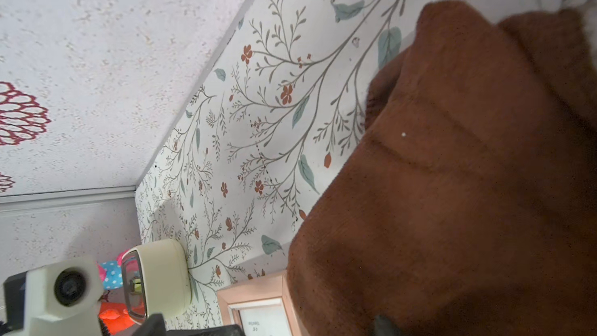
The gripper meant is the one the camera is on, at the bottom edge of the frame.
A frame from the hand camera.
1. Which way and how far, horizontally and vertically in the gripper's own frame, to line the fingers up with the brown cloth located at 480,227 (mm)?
right 79, up 27
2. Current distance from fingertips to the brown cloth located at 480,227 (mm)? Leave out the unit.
86
